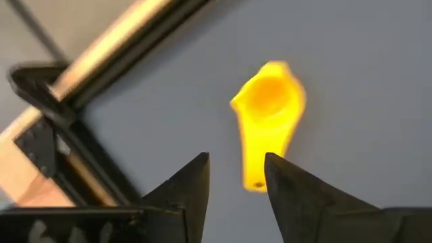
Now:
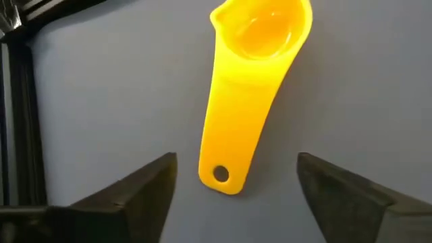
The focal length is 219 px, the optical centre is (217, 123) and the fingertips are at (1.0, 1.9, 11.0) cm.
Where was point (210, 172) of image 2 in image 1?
[252, 184]
